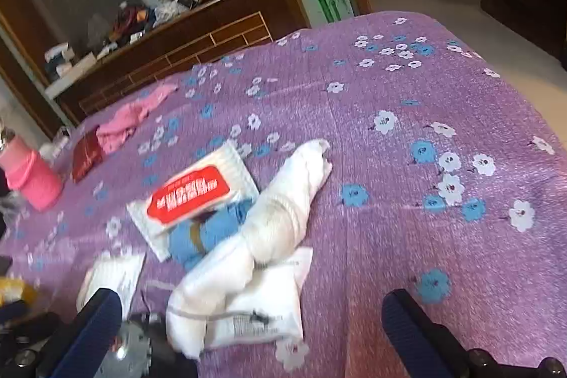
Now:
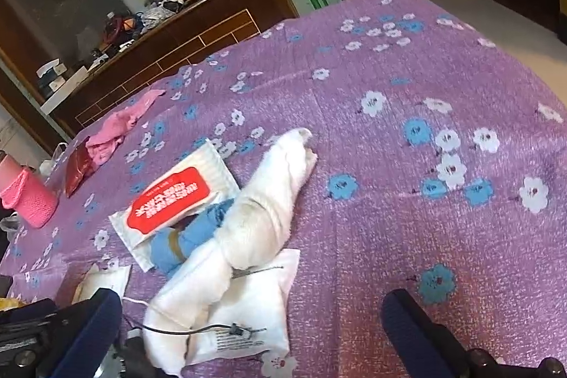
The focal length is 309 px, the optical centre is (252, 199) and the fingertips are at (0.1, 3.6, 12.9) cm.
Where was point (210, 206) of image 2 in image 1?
[230, 203]
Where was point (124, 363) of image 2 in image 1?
[151, 344]
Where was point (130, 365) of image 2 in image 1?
[154, 348]
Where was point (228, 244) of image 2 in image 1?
[253, 240]
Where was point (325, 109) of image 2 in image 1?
[340, 122]
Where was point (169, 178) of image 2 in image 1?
[191, 174]
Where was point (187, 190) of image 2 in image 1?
[207, 186]
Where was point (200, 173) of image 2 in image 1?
[220, 172]
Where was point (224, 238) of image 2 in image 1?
[249, 234]
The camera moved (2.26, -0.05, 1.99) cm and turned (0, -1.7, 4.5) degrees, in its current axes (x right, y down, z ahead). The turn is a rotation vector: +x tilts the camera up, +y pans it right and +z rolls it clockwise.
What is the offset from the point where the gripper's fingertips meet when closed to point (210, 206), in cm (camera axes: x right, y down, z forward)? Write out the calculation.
Match in image 1: (230, 203)
Lens distortion: small
Corrected for the turn = (230, 203) rotated by (0, 1.7, -4.5) degrees = (240, 204)
Shift in x = 240 - 210 = 30 px
Pixels from centre = 240 - 252 = -12 px
Depth = (focal length * move right - pixels from centre * move ahead) / shift = (309 * 2.26 - (-12) * 1.99) / 30 = (698.34 - (-23.88)) / 30 = 722.22 / 30 = 24.1 cm
Right of the camera = (x - centre x) * depth / focal length = (210 - 252) * 24.1 / 309 = -3.3 cm
Down from the camera = (y - centre y) * depth / focal length = (206 - 199) * 24.1 / 309 = 0.5 cm
Offset = (right, down, depth) - fingertips = (-3.3, 0.5, 24.1) - (0.1, 3.6, 12.9) = (-3.4, -3.1, 11.2) cm
Is that point where the fingertips would close? no
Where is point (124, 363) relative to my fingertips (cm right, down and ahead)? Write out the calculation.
Match in image 1: (151, 344)
Lens distortion: too large to triangulate
Depth ≈ 14.4 cm
Right of the camera ≈ -7.1 cm
Down from the camera ≈ 9.1 cm
Offset = (right, down, depth) - fingertips = (-7.1, 9.1, 14.4) - (0.1, 3.6, 12.9) = (-7.2, 5.5, 1.5) cm
Is that point where the fingertips would close? no
